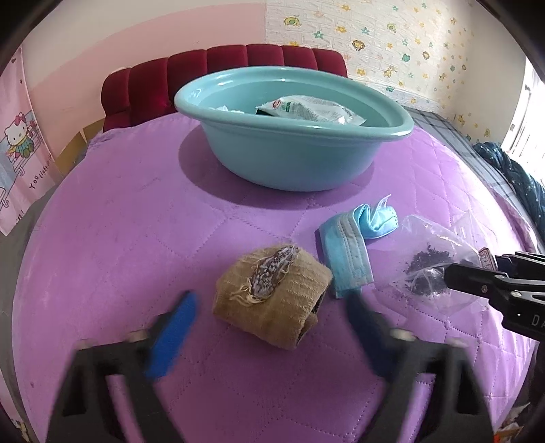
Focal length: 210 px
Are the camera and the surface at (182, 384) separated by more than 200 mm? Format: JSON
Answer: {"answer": false}
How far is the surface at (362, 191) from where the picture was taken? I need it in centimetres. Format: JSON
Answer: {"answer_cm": 22.0}
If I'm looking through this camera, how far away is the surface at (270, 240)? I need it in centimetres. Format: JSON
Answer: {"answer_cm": 17.9}
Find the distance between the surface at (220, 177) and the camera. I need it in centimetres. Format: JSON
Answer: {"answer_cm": 22.4}
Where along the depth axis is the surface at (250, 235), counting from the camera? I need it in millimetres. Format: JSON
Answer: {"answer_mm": 180}
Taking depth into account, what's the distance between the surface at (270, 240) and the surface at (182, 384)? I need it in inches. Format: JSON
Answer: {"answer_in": 5.3}
